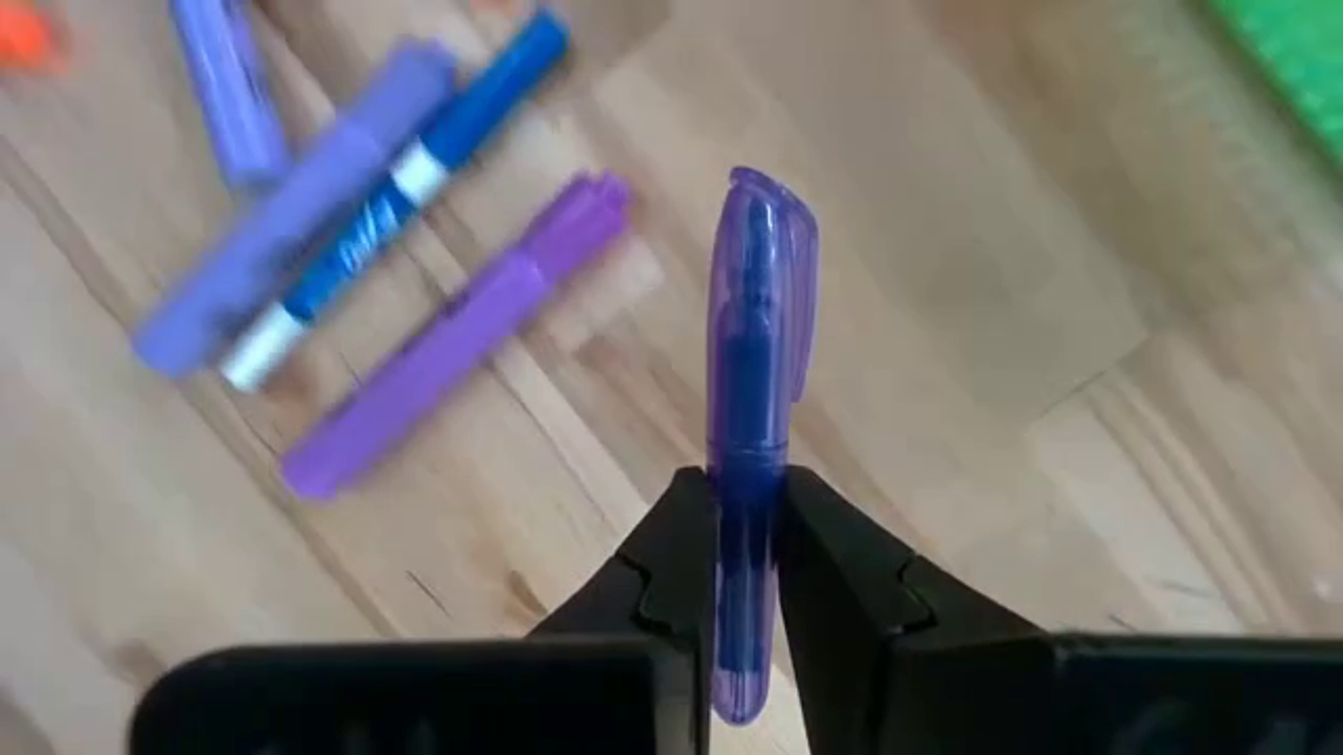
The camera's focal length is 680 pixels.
Query: So how far away from us is the blue marker seen at (435, 156) in this picture?
Result: about 0.17 metres
Query: Please estimate the real-world length of the purple marker seen at (576, 227), taking its longest visible dimension.
Result: about 0.12 metres
